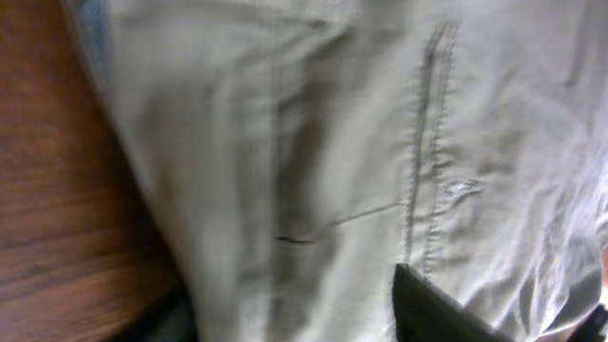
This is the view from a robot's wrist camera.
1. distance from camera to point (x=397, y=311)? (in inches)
Looks like 3.3in.
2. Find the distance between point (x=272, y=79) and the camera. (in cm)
It's about 9.2cm away.
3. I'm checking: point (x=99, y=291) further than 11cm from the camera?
No.
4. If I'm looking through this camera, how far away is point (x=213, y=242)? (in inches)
The depth is 3.5in.
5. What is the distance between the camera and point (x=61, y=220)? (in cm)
It's 7.4cm away.
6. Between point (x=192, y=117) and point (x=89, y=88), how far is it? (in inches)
Approximately 0.9in.
